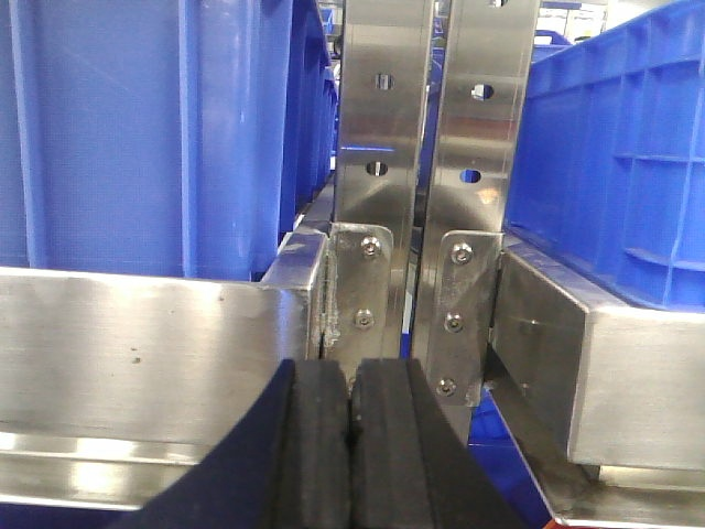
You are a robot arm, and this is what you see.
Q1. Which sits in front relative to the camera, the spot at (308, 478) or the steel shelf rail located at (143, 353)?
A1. The spot at (308, 478)

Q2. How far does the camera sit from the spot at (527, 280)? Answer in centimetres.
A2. 31.5cm

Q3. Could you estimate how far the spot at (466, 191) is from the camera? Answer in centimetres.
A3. 33.6cm

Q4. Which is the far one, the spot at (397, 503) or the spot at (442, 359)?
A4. The spot at (442, 359)

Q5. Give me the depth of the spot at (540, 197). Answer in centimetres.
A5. 43.5cm

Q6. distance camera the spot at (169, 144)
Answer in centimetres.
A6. 23.6cm

